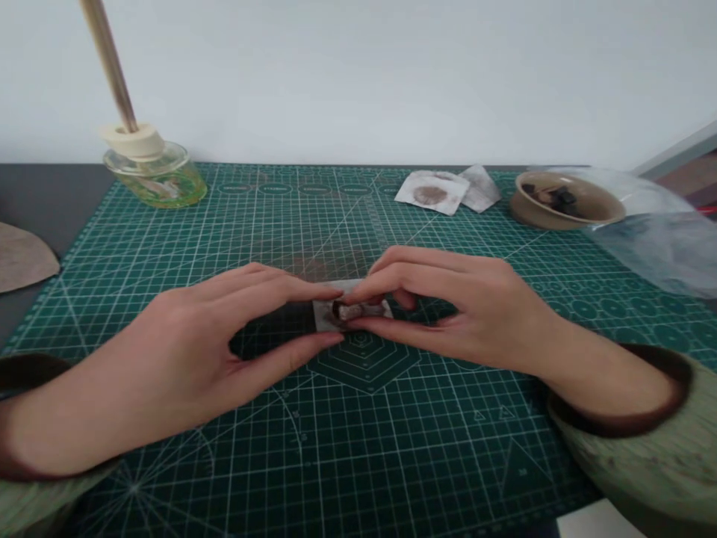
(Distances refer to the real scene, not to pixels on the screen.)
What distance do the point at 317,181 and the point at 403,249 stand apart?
21.6 centimetres

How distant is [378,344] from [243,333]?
105 millimetres

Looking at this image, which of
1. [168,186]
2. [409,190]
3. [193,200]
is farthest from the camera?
[409,190]

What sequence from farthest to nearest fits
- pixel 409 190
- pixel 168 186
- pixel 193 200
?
pixel 409 190 > pixel 193 200 > pixel 168 186

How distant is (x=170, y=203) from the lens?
0.219m

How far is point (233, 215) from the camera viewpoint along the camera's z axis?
0.775 feet

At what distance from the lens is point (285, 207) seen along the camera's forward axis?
0.845ft

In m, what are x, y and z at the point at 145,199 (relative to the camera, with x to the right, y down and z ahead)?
(-0.211, -0.092, 0.207)

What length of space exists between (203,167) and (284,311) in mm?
268

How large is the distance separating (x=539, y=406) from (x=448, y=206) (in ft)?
0.845

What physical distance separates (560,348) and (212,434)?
0.209 metres

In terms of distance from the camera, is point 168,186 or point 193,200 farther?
point 193,200

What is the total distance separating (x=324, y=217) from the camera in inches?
10.23

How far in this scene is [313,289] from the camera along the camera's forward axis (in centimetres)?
13.8

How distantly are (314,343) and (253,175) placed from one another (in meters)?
0.281

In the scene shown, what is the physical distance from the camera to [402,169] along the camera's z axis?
13.61 inches

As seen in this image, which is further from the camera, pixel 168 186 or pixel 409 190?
pixel 409 190

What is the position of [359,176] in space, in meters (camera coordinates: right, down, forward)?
(0.000, -0.164, 0.316)

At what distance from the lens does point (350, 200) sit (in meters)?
0.285

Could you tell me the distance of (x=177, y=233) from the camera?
0.686ft

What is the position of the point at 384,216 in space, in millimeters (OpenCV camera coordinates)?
(29, -81, 277)

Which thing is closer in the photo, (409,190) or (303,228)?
(303,228)

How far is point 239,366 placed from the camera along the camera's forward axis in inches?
4.44
